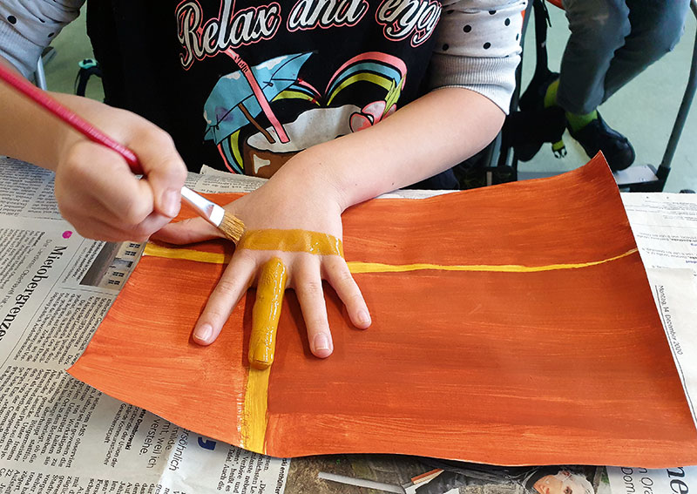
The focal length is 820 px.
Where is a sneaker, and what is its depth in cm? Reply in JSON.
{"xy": [605, 144], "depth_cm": 187.8}
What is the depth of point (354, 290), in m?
0.923
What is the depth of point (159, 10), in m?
1.084
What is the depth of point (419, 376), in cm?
85.2
